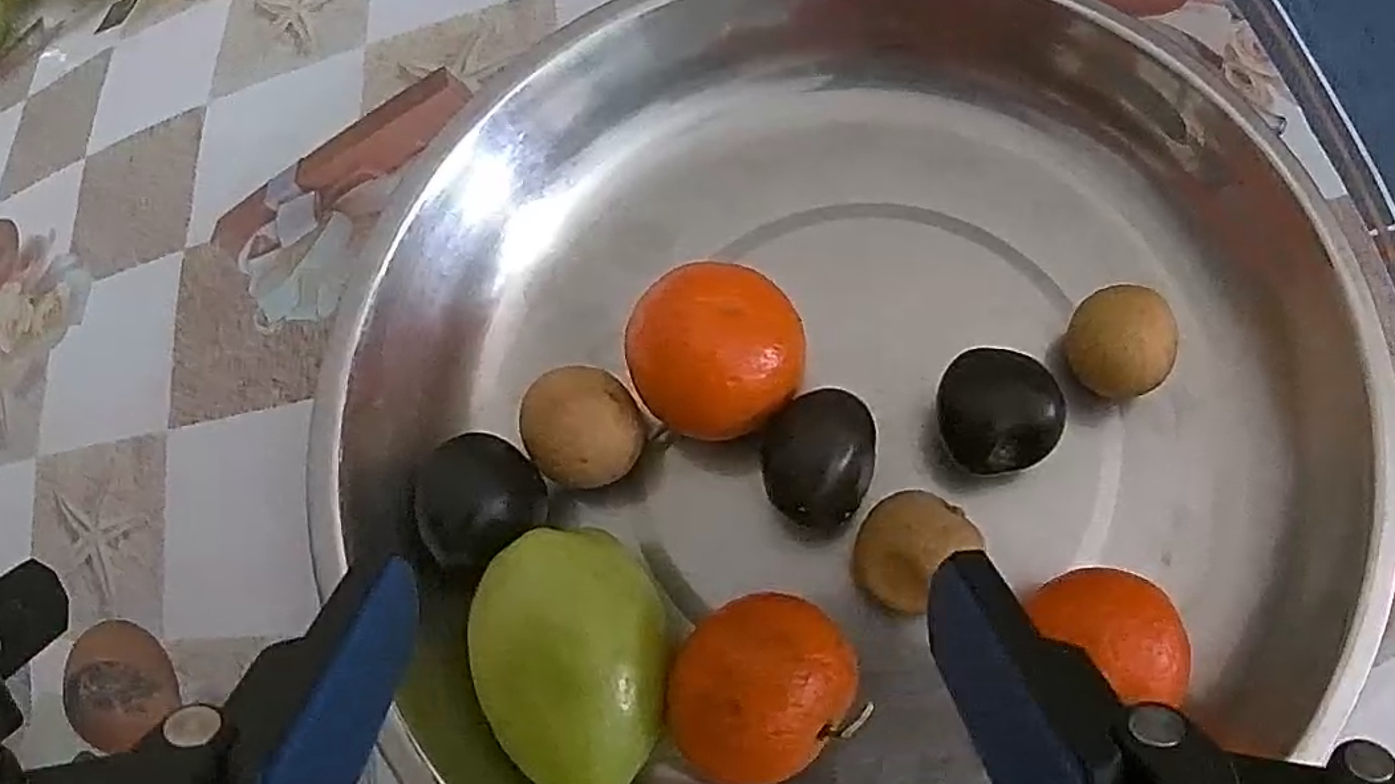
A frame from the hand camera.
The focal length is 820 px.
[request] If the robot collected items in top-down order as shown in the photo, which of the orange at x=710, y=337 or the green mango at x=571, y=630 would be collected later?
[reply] the green mango
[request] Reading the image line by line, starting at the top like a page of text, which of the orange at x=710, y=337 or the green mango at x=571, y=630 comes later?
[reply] the green mango
